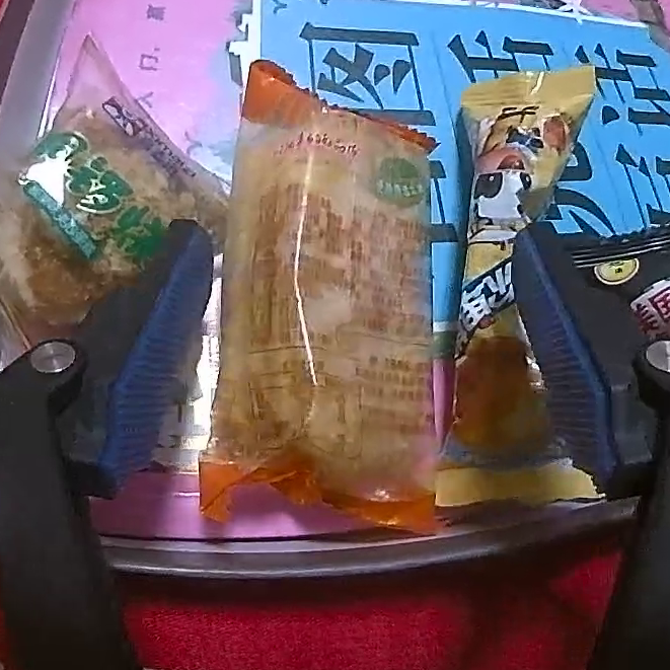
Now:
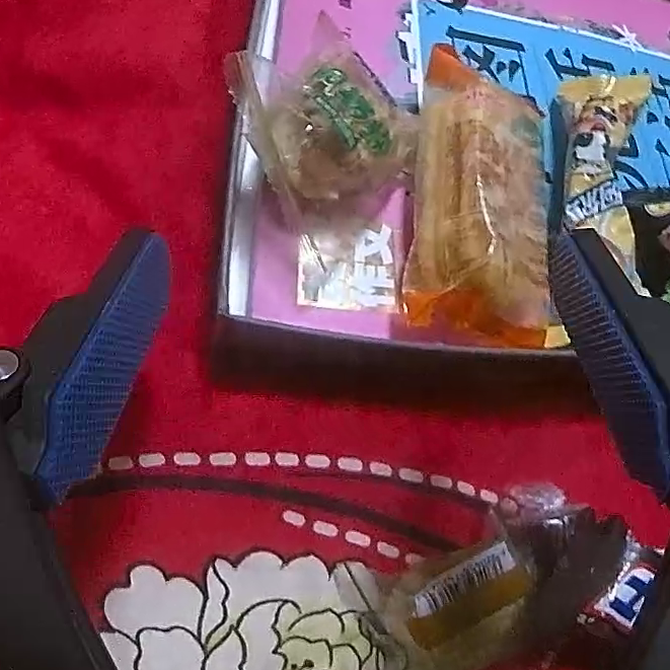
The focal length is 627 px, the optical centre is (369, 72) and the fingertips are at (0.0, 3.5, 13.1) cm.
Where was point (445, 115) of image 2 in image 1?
[263, 174]
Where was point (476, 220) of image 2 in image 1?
[292, 360]
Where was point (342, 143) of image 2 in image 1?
[76, 250]
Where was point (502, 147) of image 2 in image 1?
[347, 222]
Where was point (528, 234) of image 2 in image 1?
[395, 356]
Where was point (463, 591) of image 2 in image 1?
out of view
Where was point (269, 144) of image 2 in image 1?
out of view
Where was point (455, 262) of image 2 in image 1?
[266, 423]
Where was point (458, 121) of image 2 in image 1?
[276, 186]
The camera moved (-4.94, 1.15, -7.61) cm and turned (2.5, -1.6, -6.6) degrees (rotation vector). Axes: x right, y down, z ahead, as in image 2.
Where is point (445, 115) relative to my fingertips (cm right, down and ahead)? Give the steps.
In image 1: (263, 174)
Lens distortion: small
Without the rotation = (263, 174) rotated by (-2.5, 1.6, 6.6) degrees = (268, 190)
Disparity in x = 268 − 445 = -177 px
Pixels from centre = 268 − 369 = -101 px
Depth = (focal length × move right − pixels from centre × move ahead) ÷ disparity = (627 × (-4.94) − (-101) × (-7.61)) ÷ (-177) = (-3097.38 − 768.61) ÷ (-177) = -3865.99 ÷ (-177) = 21.8 cm
Right of the camera = (x − centre x) × depth ÷ focal length = (445 − 369) × 21.8 ÷ 627 = 2.6 cm
Down from the camera = (y − centre y) × depth ÷ focal length = (115 − 72) × 21.8 ÷ 627 = 1.5 cm
Offset = (right, down, depth) − fingertips = (2.6, 1.5, 21.8) − (0.0, 3.5, 13.1) = (2.6, -2.0, 8.7) cm
Would closing now pinch that exact spot? no
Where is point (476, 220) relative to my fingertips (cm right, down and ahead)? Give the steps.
In image 1: (292, 360)
Lens distortion: significant, but it mostly cancels in the depth
Without the rotation = (292, 360) rotated by (-2.5, 1.6, 6.6) degrees = (274, 383)
Disparity in x = 274 − 476 = -202 px
Pixels from centre = 274 − 369 = -95 px
Depth = (focal length × move right − pixels from centre × move ahead) ÷ disparity = (627 × (-4.94) − (-95) × (-7.61)) ÷ (-202) = (-3097.38 − 722.95) ÷ (-202) = -3820.33 ÷ (-202) = 18.9 cm
Right of the camera ≈ 3.4 cm
Down from the camera ≈ 4.6 cm
Offset = (right, down, depth) − fingertips = (3.4, 4.6, 18.9) − (0.0, 3.5, 13.1) = (3.4, 1.1, 5.8) cm
Would closing now pinch that exact spot? no
